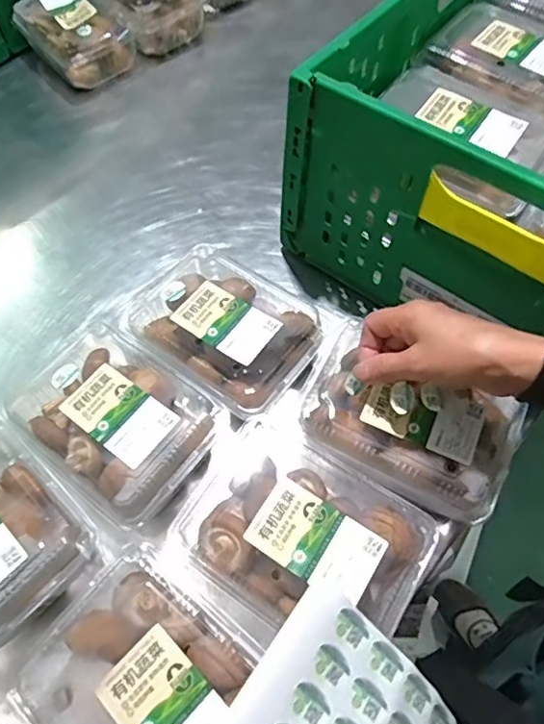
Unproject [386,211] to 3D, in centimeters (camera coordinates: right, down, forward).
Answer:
(10.1, -13.4, 49.0)

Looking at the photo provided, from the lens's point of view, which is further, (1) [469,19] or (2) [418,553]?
(1) [469,19]

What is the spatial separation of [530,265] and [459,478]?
6.75 inches

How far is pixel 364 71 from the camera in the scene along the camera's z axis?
1.774 feet

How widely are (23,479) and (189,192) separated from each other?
0.410m

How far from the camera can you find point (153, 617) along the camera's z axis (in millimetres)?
419

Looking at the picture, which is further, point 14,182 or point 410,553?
point 14,182

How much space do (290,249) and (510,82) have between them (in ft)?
0.884

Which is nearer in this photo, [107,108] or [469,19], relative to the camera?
[469,19]

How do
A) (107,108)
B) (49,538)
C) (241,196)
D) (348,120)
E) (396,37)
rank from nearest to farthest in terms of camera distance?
(49,538) < (348,120) < (396,37) < (241,196) < (107,108)

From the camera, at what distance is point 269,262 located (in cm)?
61.9

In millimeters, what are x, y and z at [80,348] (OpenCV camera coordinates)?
(-184, -13, 520)

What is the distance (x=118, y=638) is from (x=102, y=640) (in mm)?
12

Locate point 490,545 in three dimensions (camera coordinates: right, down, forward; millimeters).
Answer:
(458, 385, 1182)

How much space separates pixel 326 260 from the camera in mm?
589

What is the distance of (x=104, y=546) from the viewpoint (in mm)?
465

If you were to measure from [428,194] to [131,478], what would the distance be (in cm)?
32.7

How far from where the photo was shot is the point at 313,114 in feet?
1.530

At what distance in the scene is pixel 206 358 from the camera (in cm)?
48.2

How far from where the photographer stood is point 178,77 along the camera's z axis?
810 millimetres

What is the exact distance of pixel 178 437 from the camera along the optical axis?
44.6cm

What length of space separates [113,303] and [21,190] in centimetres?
23.9

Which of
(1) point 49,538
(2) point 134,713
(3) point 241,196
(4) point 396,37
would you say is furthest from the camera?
(3) point 241,196
